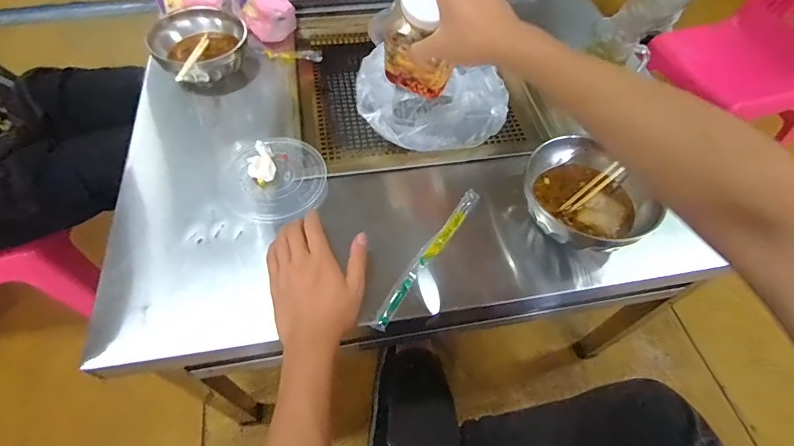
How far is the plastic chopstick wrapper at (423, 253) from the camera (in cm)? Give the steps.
Opposite edges: (475, 191), (373, 328)
Real span: about 22.0 cm
Span in pixels = sqrt((475 - 373)^2 + (328 - 191)^2) = 171 px
Focal length: about 420 px
Distance = focal length * real span / span in pixels = 420 * 22.0 / 171 = 54.0 cm
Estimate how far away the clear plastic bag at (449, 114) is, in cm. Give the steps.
Opposite edges: (355, 84), (507, 117)
Real span: about 24.5 cm
Span in pixels = sqrt((507 - 355)^2 + (117 - 84)^2) = 156 px
Distance = focal length * real span / span in pixels = 420 * 24.5 / 156 = 66.0 cm
